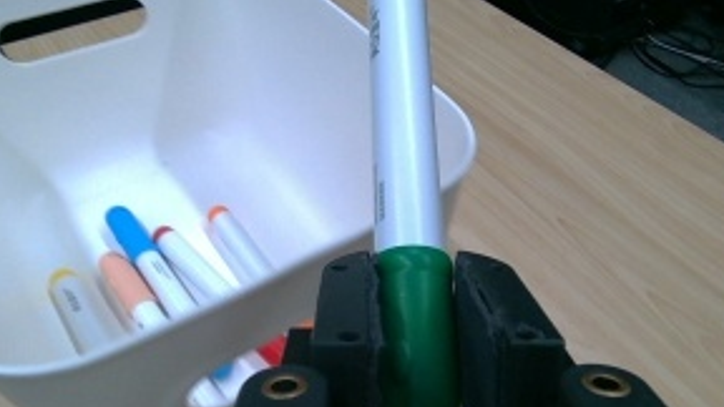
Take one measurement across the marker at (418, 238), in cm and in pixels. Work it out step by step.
True size: about 1.3 cm
Endpoints: (376, 239), (444, 238)
Apparent size = sqrt((444 - 376)^2 + (239 - 238)^2) = 68 px
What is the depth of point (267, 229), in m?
0.35
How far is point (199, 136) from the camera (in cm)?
39.1
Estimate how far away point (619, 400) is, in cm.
6.4
